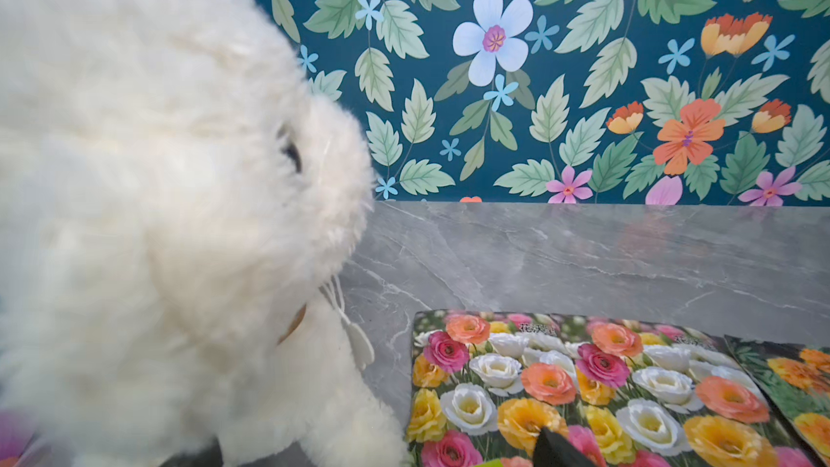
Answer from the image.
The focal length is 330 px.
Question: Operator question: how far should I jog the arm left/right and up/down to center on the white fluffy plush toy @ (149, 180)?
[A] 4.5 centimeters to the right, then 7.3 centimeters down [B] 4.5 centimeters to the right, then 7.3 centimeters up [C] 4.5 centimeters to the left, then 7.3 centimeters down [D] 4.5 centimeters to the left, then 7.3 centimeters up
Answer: D

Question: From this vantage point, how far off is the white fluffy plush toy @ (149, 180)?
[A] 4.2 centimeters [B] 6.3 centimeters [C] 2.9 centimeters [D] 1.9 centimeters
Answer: B

